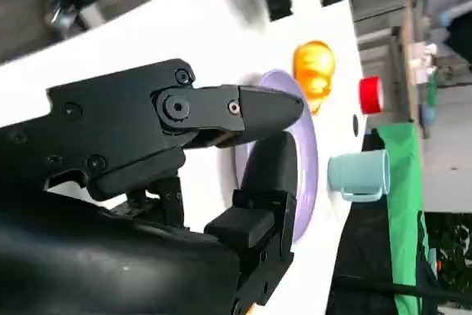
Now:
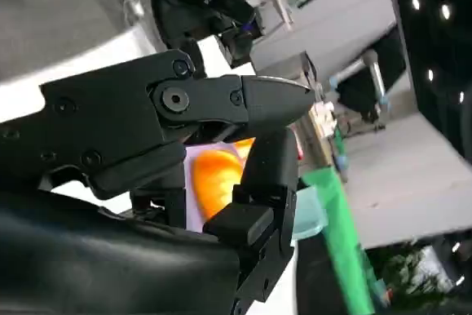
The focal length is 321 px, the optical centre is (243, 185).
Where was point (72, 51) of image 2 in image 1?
out of view
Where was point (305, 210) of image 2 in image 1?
[369, 173]
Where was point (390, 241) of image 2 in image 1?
[458, 211]
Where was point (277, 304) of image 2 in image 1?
[318, 259]
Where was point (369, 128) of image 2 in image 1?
out of view
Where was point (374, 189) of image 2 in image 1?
[458, 152]
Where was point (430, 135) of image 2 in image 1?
out of view
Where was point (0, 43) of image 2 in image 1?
out of view
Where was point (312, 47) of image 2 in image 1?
out of view
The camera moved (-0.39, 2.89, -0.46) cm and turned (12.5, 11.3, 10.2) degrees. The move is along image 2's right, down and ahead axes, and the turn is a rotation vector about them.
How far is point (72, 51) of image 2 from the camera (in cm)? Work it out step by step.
In image 1: out of view, so can't triangulate
Estimated depth ≈ 121.2 cm
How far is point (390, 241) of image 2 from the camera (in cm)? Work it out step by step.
In image 1: (458, 211)
Lens distortion: small
Corrected for the turn = (458, 211) rotated by (-12.5, -11.3, -10.2) degrees = (388, 246)
Parallax in y = 246 - 241 = 5 px, too small to triangulate
Estimated depth ≈ 275.7 cm
